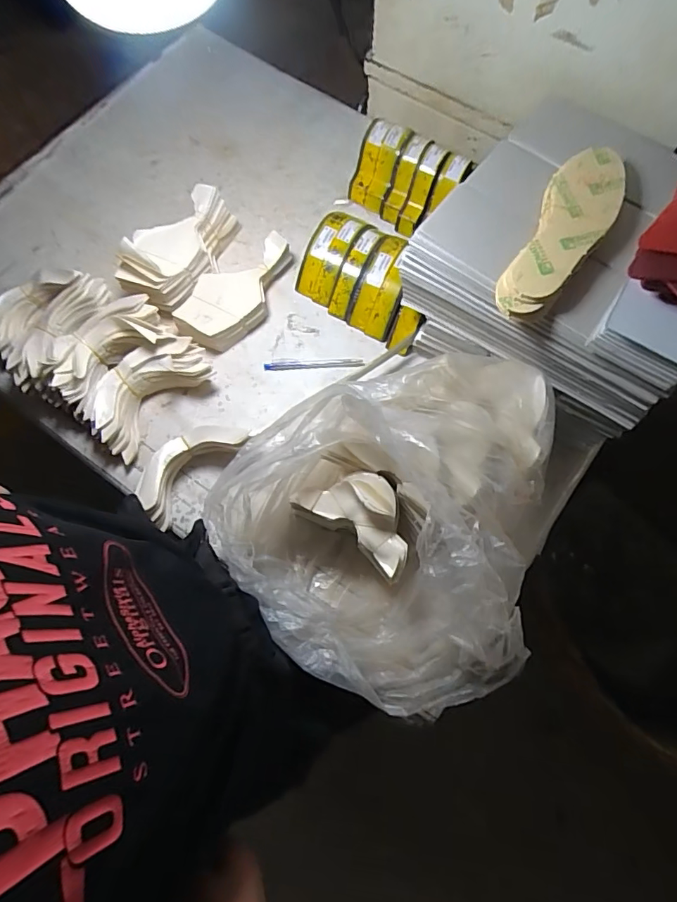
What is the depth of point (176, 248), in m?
0.683
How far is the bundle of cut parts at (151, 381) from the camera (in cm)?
67.8
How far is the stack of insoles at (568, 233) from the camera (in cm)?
54.6
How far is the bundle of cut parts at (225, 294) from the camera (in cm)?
72.5
